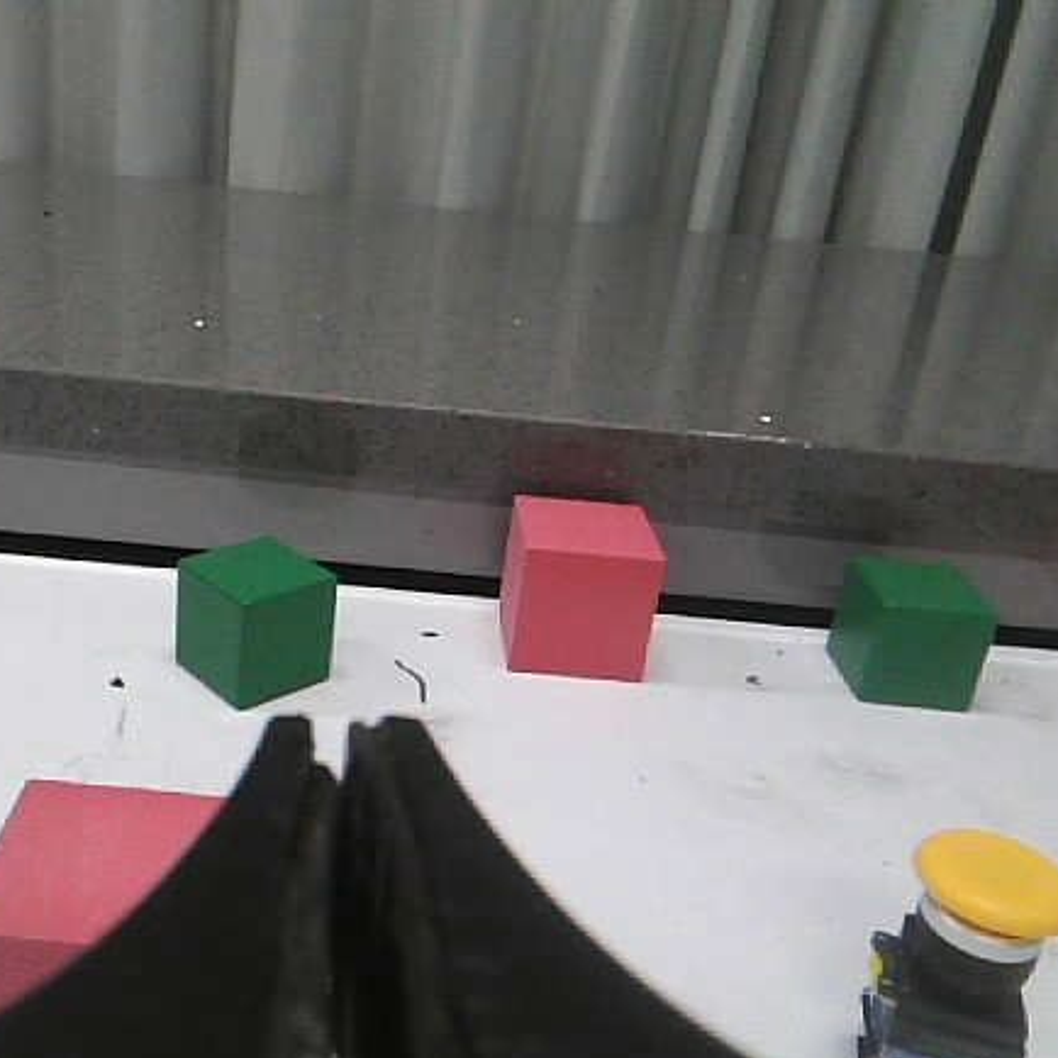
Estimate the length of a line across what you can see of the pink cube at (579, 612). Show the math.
True size: about 7.8 cm
Endpoints: (574, 673), (590, 503)
Size in the image = sqrt((590 - 574)^2 + (673 - 503)^2) = 171 px
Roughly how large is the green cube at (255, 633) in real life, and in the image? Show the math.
True size: about 6.9 cm
Endpoints: (255, 539), (255, 703)
Size in the image = 703 - 539 = 164 px
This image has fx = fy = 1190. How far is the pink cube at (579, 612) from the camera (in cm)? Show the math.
Depth = focal length * true size / size in the image = 1190 * 7.8 / 171 = 54.3 cm
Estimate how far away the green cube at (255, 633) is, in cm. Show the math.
Depth = focal length * true size / size in the image = 1190 * 6.9 / 164 = 50.1 cm
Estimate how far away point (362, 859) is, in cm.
11.0
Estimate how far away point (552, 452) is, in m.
0.561
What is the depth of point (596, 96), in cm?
111.0
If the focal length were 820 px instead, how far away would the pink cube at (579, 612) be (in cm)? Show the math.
Depth = focal length * true size / size in the image = 820 * 7.8 / 171 = 37.4 cm
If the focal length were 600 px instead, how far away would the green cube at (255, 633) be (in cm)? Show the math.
Depth = focal length * true size / size in the image = 600 * 6.9 / 164 = 25.2 cm
